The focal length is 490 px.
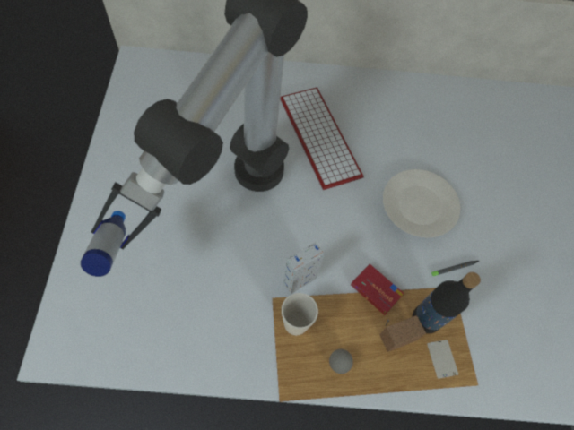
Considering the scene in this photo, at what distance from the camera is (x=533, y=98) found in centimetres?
161.4

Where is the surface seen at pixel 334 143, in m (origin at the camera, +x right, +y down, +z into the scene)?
(0.144, -0.214, 1.464)

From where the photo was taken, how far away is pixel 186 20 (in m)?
1.509

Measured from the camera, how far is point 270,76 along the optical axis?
1036 millimetres

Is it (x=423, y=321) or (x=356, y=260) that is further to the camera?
(x=356, y=260)

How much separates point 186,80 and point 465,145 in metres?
0.908

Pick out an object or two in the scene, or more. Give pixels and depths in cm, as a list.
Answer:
- marker [454, 268]: 130.4 cm
- box [402, 333]: 114.7 cm
- keyboard [321, 138]: 147.0 cm

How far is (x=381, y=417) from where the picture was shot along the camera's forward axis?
5.805 feet

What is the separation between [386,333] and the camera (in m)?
1.169

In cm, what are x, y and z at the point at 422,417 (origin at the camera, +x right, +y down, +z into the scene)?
(49.5, 74.1, 177.6)

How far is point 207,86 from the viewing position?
2.867 feet

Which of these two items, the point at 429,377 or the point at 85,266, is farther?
the point at 429,377

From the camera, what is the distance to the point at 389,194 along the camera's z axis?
139.6 cm

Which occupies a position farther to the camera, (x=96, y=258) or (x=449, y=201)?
(x=449, y=201)

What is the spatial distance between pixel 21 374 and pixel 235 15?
3.064ft

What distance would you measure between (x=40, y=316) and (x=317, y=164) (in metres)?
0.833

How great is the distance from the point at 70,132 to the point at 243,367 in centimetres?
160.7

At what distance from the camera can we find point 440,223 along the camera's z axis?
53.82 inches
